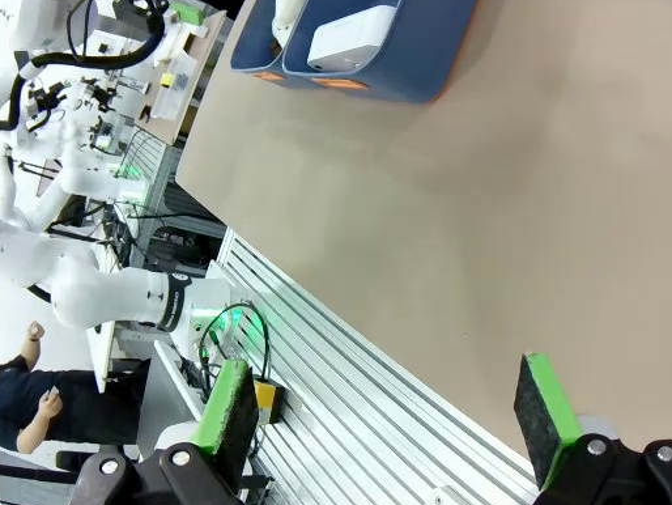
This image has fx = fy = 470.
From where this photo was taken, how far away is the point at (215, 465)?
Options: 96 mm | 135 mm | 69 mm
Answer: 96 mm
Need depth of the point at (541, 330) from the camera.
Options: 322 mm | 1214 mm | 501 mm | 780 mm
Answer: 322 mm
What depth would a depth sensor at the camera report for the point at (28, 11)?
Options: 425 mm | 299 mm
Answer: 425 mm
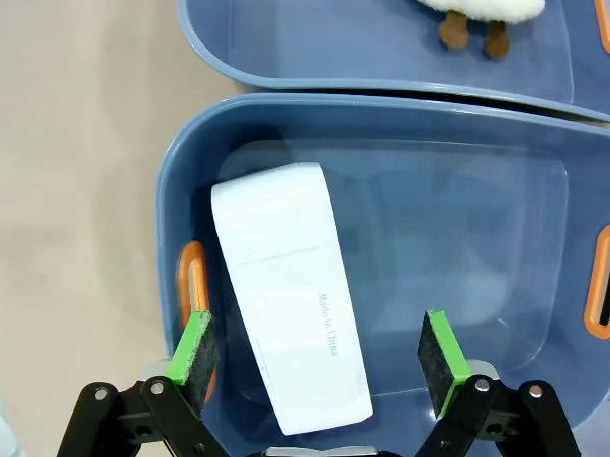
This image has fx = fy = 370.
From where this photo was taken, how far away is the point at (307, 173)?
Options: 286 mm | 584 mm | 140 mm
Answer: 140 mm
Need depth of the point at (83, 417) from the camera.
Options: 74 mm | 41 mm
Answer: 74 mm
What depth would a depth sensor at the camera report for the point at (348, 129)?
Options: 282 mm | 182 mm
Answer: 182 mm
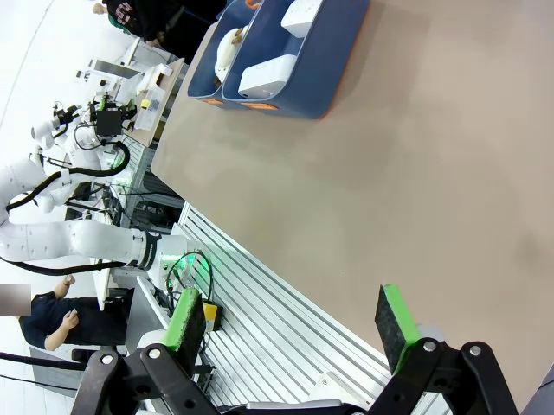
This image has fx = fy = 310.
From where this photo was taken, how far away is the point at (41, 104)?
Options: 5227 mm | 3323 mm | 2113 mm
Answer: 3323 mm
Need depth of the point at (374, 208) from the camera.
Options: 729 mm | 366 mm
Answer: 366 mm
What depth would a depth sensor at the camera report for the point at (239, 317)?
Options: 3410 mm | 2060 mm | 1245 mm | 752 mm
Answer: 752 mm
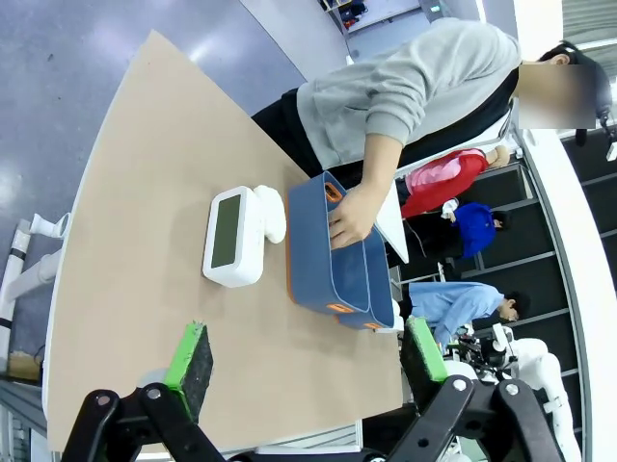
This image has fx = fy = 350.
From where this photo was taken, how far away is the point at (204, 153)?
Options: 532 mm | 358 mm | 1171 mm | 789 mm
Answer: 532 mm
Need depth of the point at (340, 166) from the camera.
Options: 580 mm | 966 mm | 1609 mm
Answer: 966 mm
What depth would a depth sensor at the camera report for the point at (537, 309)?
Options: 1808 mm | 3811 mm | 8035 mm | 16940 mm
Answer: 3811 mm
